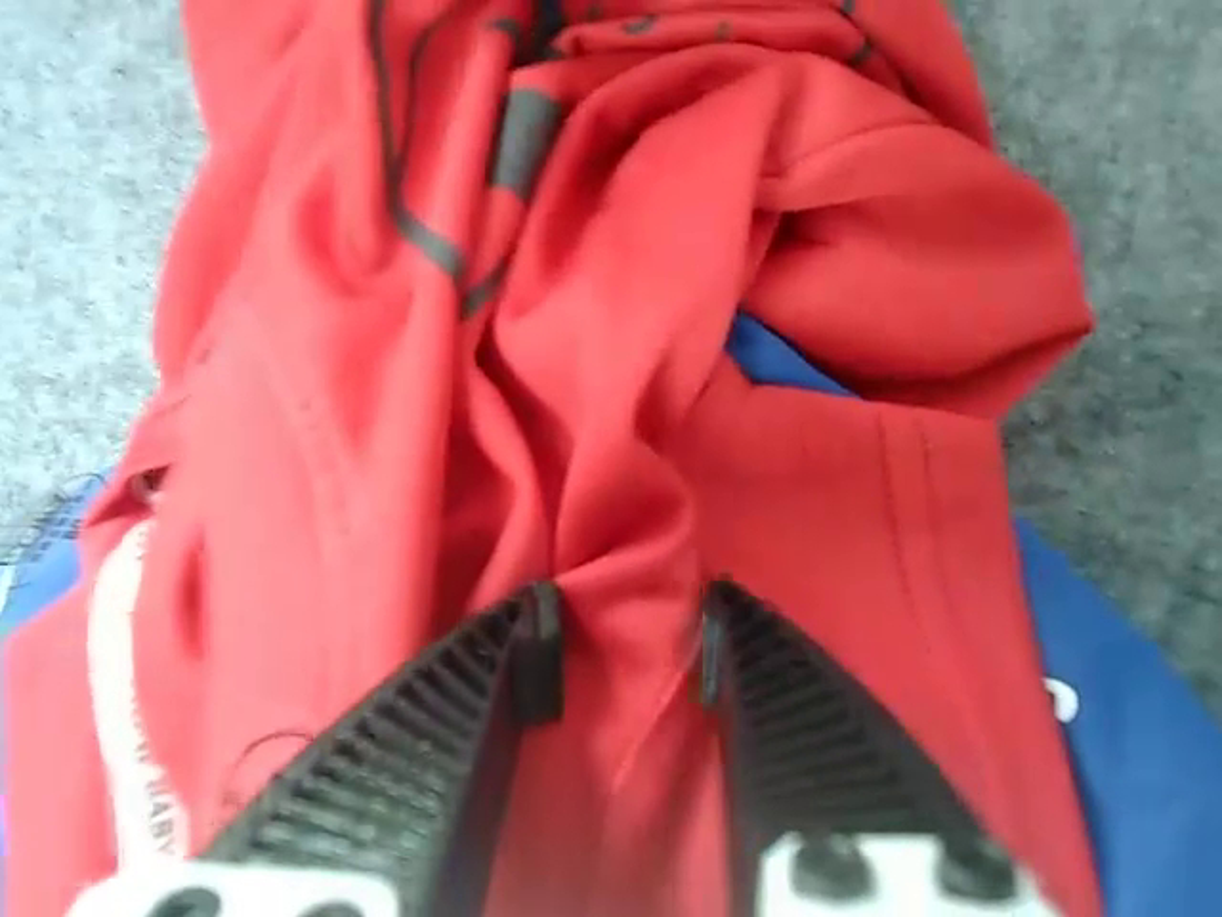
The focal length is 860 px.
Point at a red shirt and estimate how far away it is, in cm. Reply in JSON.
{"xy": [860, 249], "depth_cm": 13.8}
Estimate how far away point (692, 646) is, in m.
0.126
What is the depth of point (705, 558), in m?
0.128
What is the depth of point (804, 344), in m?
0.137
